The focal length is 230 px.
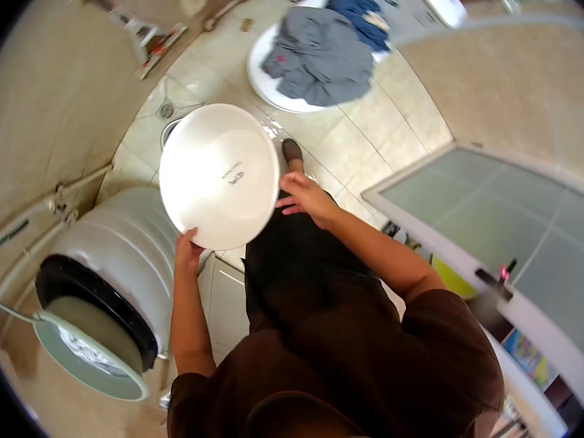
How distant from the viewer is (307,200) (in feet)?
1.335

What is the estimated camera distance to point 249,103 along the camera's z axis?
0.993m

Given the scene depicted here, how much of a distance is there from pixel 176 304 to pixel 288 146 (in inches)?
36.52

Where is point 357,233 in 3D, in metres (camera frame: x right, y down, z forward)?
(0.114, 0.026, 0.377)

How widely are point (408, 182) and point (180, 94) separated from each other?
129.4 cm

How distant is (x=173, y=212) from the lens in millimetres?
549

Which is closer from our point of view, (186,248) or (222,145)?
(186,248)

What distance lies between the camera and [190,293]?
451mm

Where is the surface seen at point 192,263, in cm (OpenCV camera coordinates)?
(-24.2, 10.8, 49.8)

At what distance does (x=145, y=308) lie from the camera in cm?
52.4

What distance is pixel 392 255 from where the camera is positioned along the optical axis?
0.346 m

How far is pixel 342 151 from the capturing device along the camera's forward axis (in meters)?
1.200

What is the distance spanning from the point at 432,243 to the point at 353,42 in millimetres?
753

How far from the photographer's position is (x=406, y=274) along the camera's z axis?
33.1cm

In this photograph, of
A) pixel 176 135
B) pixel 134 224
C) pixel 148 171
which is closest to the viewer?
pixel 176 135

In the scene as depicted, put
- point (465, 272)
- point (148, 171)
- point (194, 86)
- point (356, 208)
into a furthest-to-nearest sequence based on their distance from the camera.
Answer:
point (356, 208) > point (148, 171) > point (194, 86) > point (465, 272)

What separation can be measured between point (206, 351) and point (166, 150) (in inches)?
19.41

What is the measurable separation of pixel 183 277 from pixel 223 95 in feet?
2.945

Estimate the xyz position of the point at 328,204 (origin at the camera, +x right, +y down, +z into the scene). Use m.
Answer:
(0.065, -0.026, 0.399)

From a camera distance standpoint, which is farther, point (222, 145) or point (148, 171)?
point (148, 171)

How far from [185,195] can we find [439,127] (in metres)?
1.568

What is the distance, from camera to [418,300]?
25.8 centimetres

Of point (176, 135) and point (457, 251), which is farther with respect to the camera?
point (457, 251)
